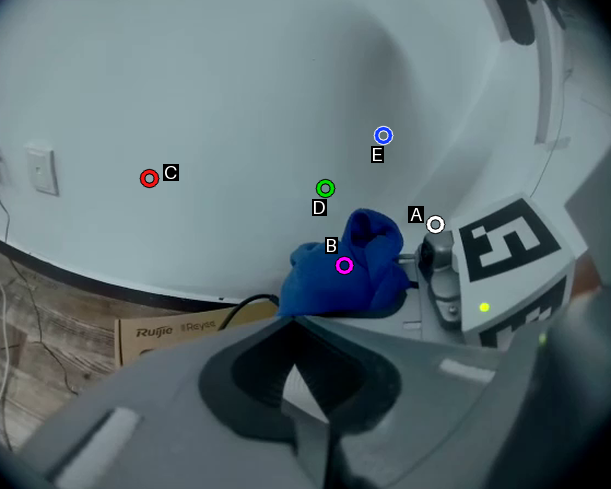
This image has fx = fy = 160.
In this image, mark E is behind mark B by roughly 15.5 cm.
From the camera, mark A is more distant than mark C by 20.6 cm.
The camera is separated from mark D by 33.3 cm.
